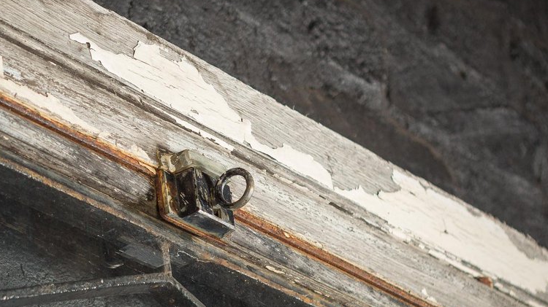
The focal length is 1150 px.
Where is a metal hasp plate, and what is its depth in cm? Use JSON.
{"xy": [199, 193], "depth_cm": 53.0}
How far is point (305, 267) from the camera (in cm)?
57.0
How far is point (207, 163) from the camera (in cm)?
54.6
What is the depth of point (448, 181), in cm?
74.5
